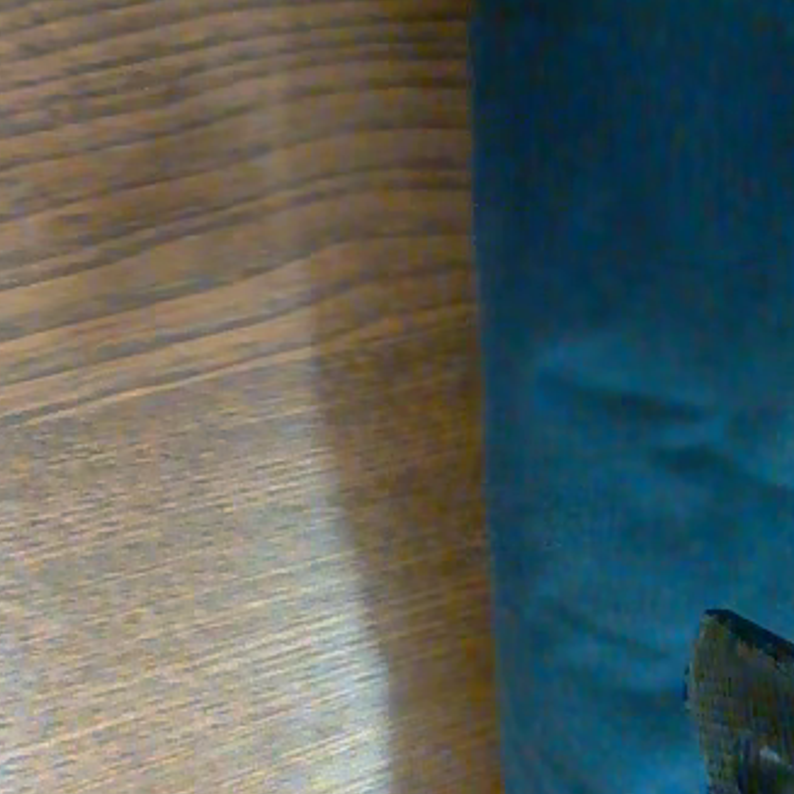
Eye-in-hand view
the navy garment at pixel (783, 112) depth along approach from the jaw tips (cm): 7.8
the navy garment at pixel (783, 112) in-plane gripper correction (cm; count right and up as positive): 8.6, 5.3
